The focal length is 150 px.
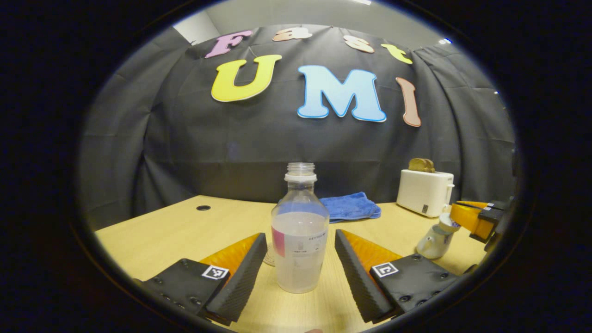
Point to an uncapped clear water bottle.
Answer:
[299,249]

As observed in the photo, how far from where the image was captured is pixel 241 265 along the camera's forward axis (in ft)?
0.258

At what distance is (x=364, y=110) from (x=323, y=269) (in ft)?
2.146

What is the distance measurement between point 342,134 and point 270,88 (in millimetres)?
402

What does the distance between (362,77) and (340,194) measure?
64.7cm

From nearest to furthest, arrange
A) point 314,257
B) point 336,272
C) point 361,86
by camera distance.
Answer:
point 314,257, point 336,272, point 361,86

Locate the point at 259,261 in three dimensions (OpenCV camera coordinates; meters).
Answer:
(-0.033, 0.093, 0.105)

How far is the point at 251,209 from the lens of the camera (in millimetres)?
538

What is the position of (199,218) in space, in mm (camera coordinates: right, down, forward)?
(-327, 193, 394)

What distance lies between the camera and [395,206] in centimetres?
52.6

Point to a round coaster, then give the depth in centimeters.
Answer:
(269, 259), 23.7 centimeters

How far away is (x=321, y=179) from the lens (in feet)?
1.939

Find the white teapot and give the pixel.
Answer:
(433,243)

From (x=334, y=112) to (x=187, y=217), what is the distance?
730 millimetres

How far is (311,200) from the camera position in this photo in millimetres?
146

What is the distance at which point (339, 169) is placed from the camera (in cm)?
58.2

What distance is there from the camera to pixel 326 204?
53.1cm

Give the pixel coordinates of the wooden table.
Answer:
[175,236]

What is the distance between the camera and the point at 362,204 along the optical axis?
498mm

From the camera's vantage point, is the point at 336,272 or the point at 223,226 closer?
the point at 336,272

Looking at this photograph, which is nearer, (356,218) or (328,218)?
(328,218)
